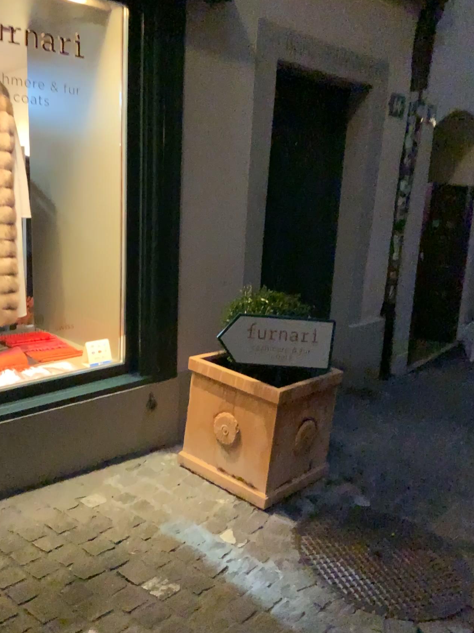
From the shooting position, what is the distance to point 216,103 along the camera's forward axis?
10.2 ft

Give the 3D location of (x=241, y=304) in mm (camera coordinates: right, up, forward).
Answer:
(23, 56, 2831)

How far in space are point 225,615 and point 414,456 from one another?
186 cm

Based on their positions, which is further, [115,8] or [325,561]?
[115,8]

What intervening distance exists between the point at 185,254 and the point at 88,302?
32.8 inches

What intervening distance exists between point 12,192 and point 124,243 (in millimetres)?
595

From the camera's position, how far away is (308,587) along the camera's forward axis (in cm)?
219

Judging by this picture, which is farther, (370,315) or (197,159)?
(370,315)

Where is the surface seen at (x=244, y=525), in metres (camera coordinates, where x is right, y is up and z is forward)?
(0.03, -0.88, 2.52)

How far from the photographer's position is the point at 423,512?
2.83 m

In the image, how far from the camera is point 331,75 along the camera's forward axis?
383 cm

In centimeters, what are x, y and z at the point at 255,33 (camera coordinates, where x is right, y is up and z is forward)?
(10, 154, 320)

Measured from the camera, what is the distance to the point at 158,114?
283 cm

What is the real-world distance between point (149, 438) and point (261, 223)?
4.80 ft

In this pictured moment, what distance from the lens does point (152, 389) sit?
3.13 metres

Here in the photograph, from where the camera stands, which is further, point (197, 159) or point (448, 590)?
point (197, 159)

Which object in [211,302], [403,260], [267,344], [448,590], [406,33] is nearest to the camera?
[448,590]

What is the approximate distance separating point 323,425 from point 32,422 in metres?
1.34

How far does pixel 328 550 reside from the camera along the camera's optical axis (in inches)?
96.0

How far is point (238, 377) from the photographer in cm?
269

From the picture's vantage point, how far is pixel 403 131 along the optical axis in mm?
4562

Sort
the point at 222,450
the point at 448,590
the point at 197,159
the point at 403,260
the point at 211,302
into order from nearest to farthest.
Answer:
the point at 448,590
the point at 222,450
the point at 197,159
the point at 211,302
the point at 403,260

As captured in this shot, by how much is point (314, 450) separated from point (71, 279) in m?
1.72
